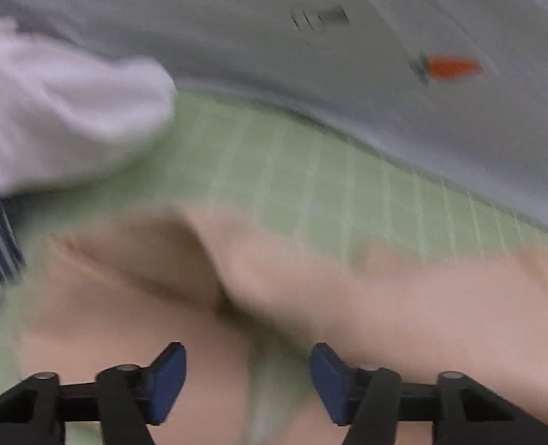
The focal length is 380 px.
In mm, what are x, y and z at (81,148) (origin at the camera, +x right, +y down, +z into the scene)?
(-125, -52, 225)

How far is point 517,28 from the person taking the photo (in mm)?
270

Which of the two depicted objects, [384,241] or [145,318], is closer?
[145,318]

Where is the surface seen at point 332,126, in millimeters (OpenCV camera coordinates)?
(63, -102, 393)

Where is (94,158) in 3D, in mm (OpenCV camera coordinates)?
(-120, -46, 239)

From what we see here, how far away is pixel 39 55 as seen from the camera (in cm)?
19.4

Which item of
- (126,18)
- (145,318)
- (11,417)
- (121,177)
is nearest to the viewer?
(11,417)

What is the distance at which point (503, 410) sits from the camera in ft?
0.240

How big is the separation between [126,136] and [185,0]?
0.614 feet

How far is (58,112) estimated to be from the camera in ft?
0.670

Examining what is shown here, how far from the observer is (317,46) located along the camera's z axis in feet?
1.124

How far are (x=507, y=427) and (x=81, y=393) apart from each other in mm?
102

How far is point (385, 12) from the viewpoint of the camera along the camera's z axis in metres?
0.299

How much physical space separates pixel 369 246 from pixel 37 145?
256 millimetres

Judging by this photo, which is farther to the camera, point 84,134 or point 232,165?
point 232,165

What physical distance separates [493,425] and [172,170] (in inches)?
11.45

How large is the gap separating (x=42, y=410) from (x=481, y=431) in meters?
0.097

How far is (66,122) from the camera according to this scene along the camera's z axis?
209mm

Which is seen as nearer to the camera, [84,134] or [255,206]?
[84,134]

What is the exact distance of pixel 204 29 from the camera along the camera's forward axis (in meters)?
0.348

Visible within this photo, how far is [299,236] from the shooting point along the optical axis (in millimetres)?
294

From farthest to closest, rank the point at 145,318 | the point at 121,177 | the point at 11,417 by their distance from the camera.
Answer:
the point at 121,177 → the point at 145,318 → the point at 11,417

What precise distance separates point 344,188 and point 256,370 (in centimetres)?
18.6
